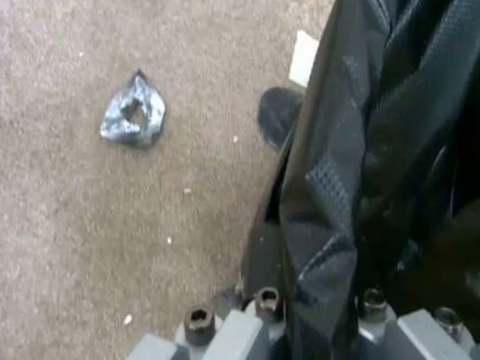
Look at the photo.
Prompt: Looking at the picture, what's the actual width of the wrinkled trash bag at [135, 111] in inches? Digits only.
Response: 2.0

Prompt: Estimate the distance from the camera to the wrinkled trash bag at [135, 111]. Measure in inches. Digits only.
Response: 13.7

